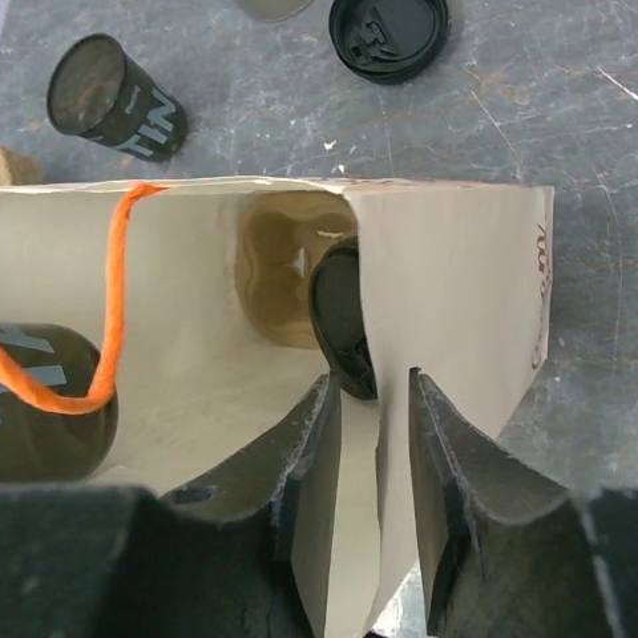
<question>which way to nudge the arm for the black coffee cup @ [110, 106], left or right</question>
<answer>Left</answer>
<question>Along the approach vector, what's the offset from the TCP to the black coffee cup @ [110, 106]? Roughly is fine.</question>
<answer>34 centimeters</answer>
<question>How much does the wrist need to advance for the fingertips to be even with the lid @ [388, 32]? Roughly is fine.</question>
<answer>38 centimeters</answer>
